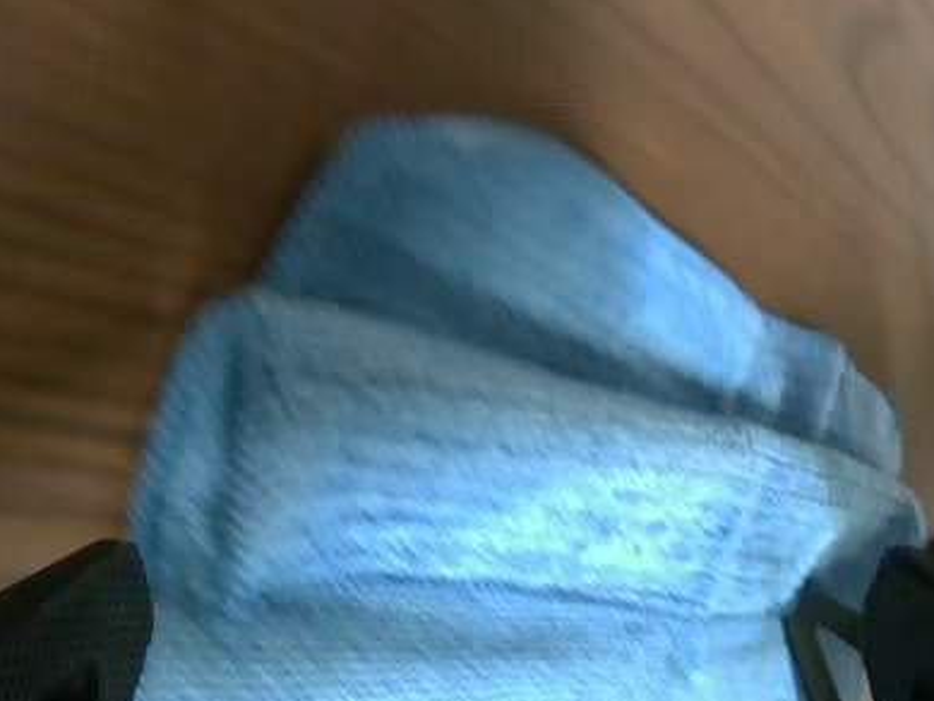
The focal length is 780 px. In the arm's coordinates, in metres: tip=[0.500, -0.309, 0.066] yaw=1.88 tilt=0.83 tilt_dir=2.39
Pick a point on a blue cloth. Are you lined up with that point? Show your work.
Blue cloth: at (517, 469)
Going straight down, the gripper lands at: (283, 483)
Error right in the image ≈ 0.052 m
Error up in the image ≈ -0.006 m
Image right, in the arm's axes = (cos(yaw), sin(yaw)) = (cos(1.88), sin(1.88)) = (-0.304, 0.953)
Image up, in the arm's axes = (-sin(yaw), cos(yaw)) = (-0.953, -0.304)
Move = error right × image right + error up × image up = 0.052 × (-0.304, 0.953) + (-0.006) × (-0.953, -0.304) = (-0.010, 0.051) m
Target = tip + move = (0.500, -0.309) + (-0.010, 0.051) = (0.490, -0.258) m
Distance to move = √((-0.010)² + 0.051²) = 0.052 m
Lined up (within 0.02 m)? 0.052 ≥ 0.02, so no
